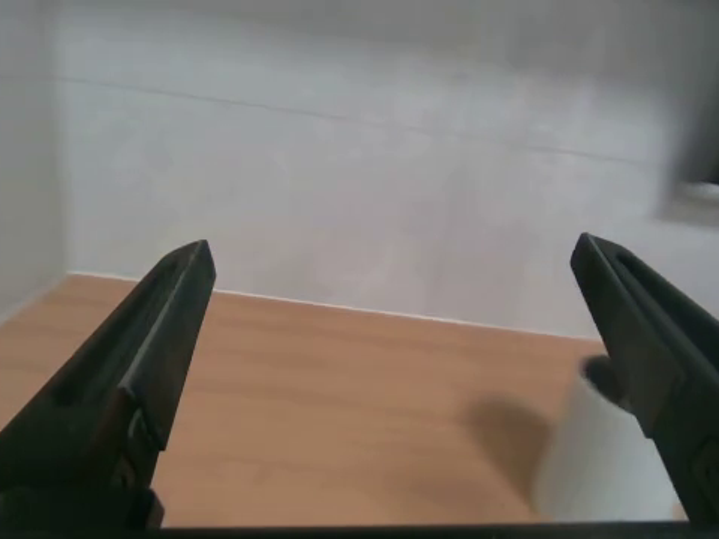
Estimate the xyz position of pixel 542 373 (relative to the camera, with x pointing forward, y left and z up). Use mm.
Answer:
(936, -355, -202)

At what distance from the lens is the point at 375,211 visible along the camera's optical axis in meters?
1.00

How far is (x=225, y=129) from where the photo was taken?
0.93 m

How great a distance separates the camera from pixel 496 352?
99.2 centimetres

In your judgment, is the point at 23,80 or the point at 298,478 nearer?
the point at 298,478

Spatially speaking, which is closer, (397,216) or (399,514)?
(399,514)

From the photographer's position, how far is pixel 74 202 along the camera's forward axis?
38.67 inches

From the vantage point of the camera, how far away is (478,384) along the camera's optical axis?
86.6 cm

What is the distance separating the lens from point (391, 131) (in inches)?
36.65

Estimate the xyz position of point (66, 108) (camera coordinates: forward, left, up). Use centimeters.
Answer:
(91.1, 55.3, 30.4)

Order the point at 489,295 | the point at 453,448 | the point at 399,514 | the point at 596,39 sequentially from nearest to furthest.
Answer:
the point at 399,514 → the point at 453,448 → the point at 596,39 → the point at 489,295

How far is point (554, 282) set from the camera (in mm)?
1068

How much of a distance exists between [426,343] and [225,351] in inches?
15.35

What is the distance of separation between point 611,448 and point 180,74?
89.6cm

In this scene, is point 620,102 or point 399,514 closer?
point 399,514

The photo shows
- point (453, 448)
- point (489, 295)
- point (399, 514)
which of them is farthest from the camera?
point (489, 295)

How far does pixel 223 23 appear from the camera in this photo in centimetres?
85.7

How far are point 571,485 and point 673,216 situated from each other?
71.0cm

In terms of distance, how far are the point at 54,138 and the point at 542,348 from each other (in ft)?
3.46

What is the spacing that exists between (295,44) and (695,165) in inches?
32.17

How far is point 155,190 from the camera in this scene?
3.201ft

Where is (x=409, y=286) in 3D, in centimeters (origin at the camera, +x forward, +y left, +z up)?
(107.0, -11.0, -3.7)

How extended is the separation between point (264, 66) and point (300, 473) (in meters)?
0.69
